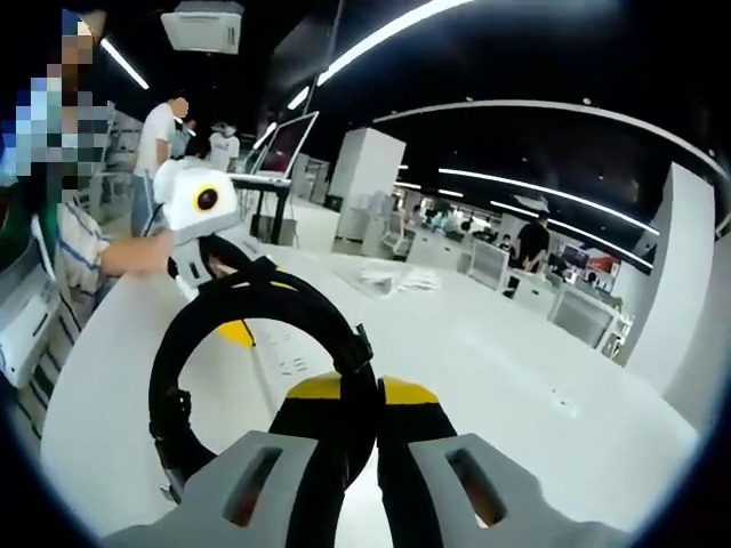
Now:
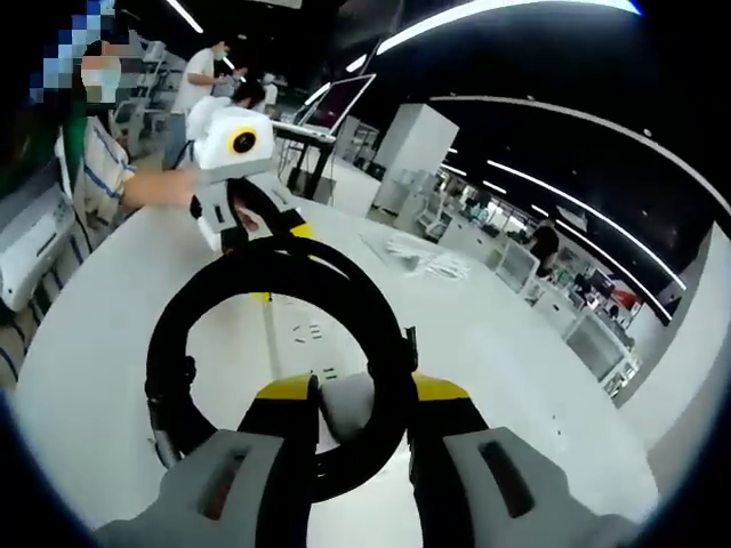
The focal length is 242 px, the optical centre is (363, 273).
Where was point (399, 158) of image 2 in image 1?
[353, 185]
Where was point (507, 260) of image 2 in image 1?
[477, 260]
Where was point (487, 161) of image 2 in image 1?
[438, 170]
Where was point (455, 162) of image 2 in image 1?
[407, 178]
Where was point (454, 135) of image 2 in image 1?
[402, 152]
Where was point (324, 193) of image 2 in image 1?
[289, 234]
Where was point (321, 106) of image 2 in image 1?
[271, 150]
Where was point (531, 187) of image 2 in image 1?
[486, 184]
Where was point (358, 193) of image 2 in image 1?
[320, 228]
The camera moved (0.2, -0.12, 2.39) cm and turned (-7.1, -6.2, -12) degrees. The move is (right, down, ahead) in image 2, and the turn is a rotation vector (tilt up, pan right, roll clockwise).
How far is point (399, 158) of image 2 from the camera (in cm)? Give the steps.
Same point in image 1: (353, 185)
Lens distortion: too large to triangulate
Depth ≈ 419.5 cm
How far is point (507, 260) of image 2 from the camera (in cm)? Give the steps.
Same point in image 1: (477, 260)
Lens distortion: too large to triangulate
Depth ≈ 207.4 cm
